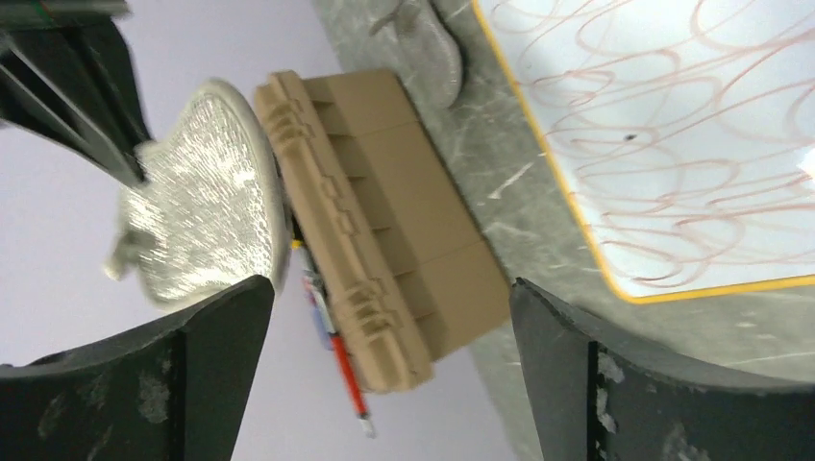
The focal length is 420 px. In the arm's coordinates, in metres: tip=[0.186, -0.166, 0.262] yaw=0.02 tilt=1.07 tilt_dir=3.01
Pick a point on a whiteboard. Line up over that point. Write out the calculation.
Whiteboard: pixel (663, 85)
Spot straight below the gripper: (778, 124)
Error right in the image ~ -0.072 m
Error up in the image ~ -0.005 m, ignoring height (the point only appears above the landing spot because of the viewpoint)
Image right, in the arm's axes = (cos(yaw), sin(yaw)) = (cos(0.02), sin(0.02)) = (1.000, 0.020)
Image up, in the arm's axes = (-sin(yaw), cos(yaw)) = (-0.020, 1.000)
Move = error right * image right + error up * image up = -0.072 * (1.000, 0.020) + (-0.005) * (-0.020, 1.000) = (-0.072, -0.006) m
New position = tip + move = (0.186, -0.166) + (-0.072, -0.006) = (0.114, -0.172) m
Length of the move = sqrt((-0.072)**2 + (-0.006)**2) = 0.072 m
Lined up before the move (within 0.02 m)? 0.072 >= 0.02, so no
